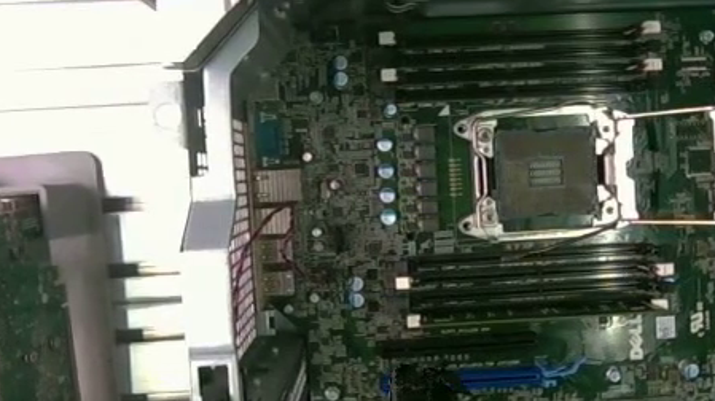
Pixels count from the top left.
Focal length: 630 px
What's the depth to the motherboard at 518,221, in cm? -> 36.0
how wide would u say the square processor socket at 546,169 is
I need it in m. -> 0.059
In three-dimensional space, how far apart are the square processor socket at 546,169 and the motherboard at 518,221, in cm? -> 3.4
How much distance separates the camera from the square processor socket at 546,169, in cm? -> 35.9
